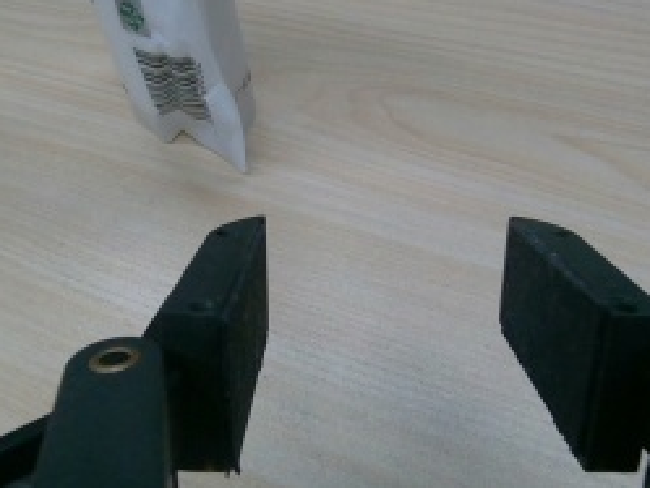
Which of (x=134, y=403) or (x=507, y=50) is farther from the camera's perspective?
(x=507, y=50)

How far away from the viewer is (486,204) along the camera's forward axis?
192 millimetres

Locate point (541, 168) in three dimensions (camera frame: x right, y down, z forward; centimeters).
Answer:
(7.8, -2.7, 20.1)

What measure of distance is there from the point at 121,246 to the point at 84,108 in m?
0.082

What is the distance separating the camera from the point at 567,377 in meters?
0.079

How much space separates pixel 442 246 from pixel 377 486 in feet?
0.251

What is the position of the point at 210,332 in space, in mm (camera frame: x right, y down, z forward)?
(-14, 11, 70)

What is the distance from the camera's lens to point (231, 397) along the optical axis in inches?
2.88

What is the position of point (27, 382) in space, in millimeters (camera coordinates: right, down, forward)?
(-83, 38, 160)

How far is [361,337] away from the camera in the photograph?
0.535 ft

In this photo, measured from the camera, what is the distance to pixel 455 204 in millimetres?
193

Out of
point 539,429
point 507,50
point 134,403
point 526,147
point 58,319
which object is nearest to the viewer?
point 134,403

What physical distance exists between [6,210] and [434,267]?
0.494 ft

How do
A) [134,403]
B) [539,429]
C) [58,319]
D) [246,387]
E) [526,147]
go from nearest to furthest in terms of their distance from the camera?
[134,403], [246,387], [539,429], [58,319], [526,147]

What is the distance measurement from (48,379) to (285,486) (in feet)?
0.242

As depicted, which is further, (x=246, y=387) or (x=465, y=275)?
(x=465, y=275)

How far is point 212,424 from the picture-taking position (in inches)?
2.90

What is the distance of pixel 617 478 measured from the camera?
13.6cm

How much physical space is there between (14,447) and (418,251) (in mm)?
134

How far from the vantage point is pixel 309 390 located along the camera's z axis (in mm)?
154

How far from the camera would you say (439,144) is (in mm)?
211

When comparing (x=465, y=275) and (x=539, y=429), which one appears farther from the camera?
(x=465, y=275)

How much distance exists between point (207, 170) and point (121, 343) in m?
0.144
